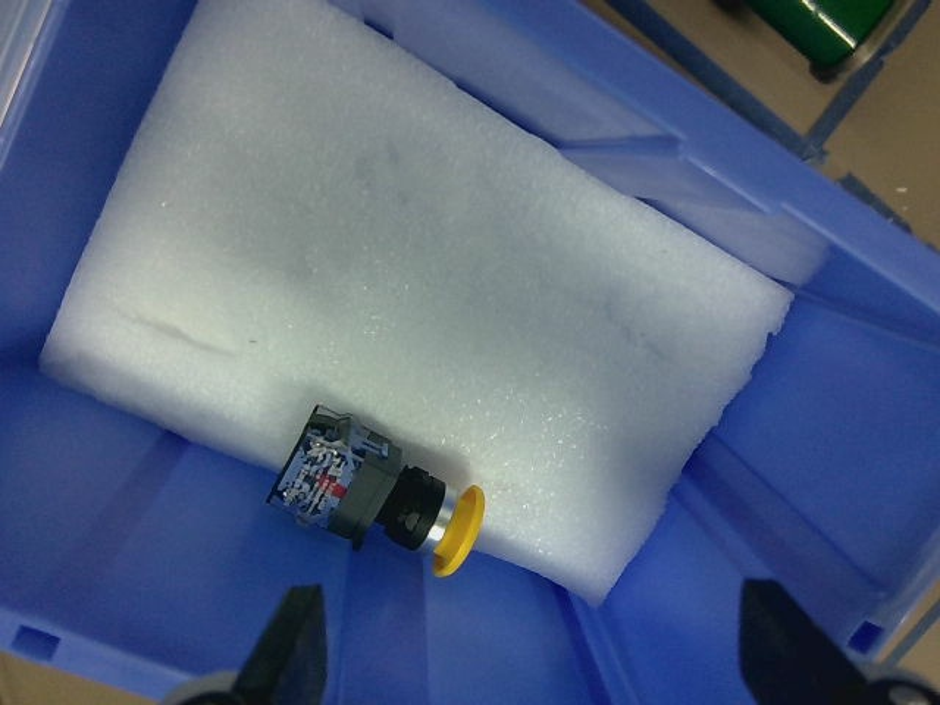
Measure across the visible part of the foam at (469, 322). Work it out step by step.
True size ≈ 25.5 cm
Edges: (124, 160), (704, 432)
Size in the image = √((704 − 124)² + (432 − 160)²) = 641 px
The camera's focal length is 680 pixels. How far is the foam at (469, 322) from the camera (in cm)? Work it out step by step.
Distance from the camera = focal length × true size / size in the image = 680 × 25.5 / 641 = 27.1 cm
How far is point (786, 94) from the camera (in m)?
0.29
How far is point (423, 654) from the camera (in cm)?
23.7
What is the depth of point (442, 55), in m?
0.22
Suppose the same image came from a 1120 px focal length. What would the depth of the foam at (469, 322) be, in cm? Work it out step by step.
Distance from the camera = focal length × true size / size in the image = 1120 × 25.5 / 641 = 44.6 cm
